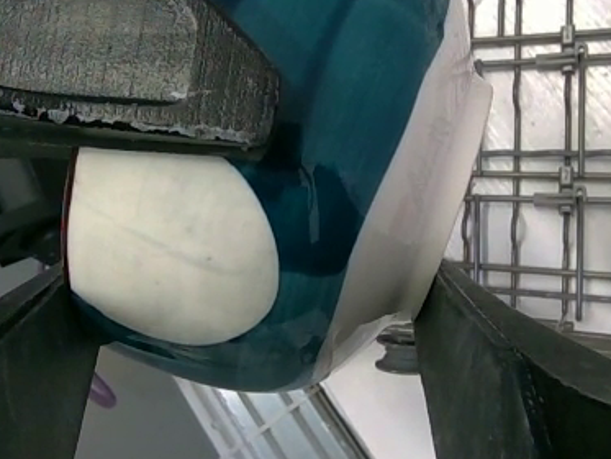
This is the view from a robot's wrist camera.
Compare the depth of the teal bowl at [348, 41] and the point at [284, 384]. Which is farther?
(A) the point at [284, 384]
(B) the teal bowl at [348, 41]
(A) the point at [284, 384]
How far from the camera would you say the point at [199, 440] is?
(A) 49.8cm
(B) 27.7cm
(A) 49.8cm
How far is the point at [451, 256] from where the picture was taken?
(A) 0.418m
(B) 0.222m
(A) 0.418m
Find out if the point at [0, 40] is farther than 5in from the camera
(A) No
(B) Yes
(A) No
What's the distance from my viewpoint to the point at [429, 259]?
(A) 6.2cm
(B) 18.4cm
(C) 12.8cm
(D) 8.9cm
(C) 12.8cm
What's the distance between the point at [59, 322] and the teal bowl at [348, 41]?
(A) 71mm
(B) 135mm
(A) 71mm
